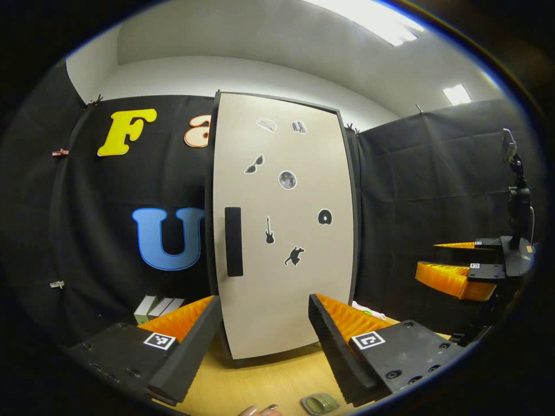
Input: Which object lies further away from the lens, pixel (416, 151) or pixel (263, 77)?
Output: Pixel (263, 77)
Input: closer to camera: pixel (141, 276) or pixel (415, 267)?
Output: Pixel (141, 276)
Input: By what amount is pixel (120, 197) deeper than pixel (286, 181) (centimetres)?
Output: 18.6 centimeters
